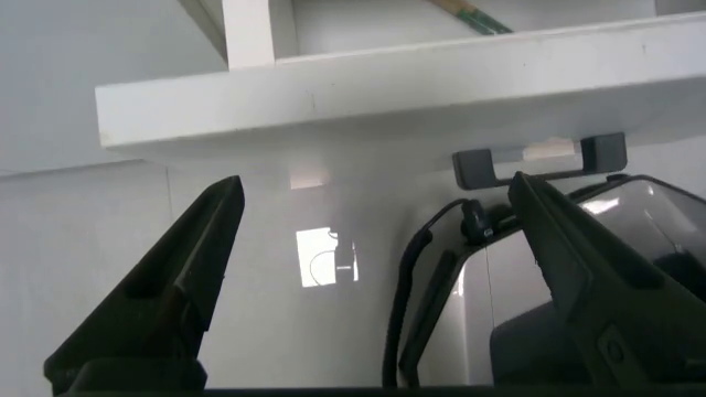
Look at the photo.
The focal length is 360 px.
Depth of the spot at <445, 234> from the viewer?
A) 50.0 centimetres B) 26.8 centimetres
A

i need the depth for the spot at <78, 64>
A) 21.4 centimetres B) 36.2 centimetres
A

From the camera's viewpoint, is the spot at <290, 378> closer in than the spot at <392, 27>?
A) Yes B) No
B

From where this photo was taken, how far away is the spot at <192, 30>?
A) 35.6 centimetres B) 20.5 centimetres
B

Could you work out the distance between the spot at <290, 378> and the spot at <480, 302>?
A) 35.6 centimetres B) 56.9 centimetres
A

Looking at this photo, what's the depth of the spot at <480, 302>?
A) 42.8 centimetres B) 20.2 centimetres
A

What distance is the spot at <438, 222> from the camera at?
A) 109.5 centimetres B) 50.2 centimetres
B

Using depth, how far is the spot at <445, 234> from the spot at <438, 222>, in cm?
1.9 centimetres

